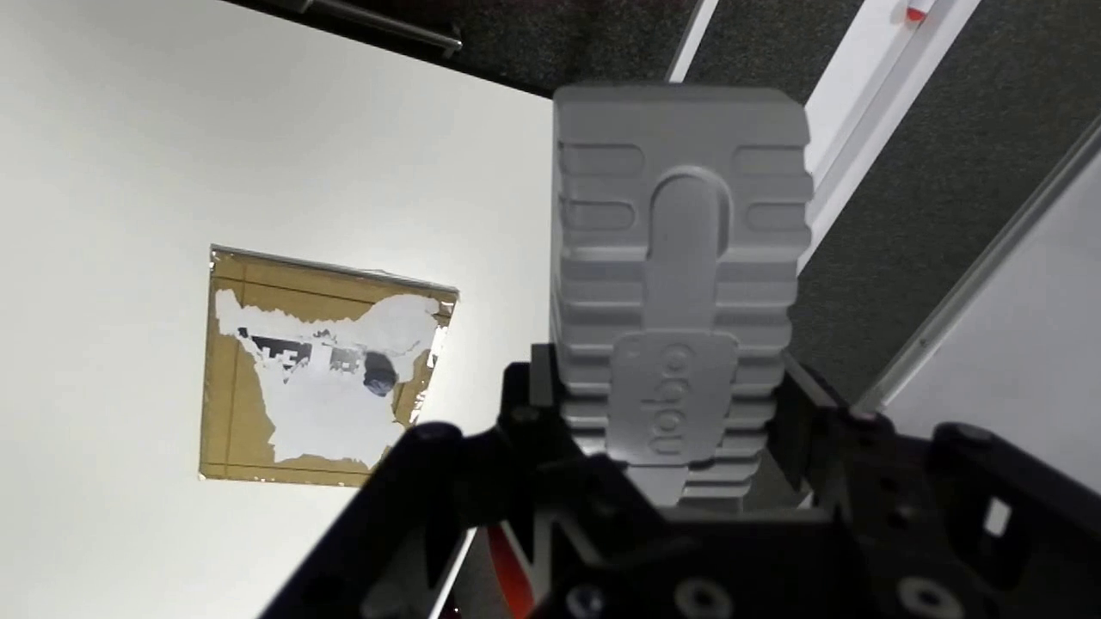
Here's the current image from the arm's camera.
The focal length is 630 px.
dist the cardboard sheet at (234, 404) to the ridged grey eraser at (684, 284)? 56.1 centimeters
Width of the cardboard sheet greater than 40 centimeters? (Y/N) N
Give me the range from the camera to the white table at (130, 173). 44.7 centimeters
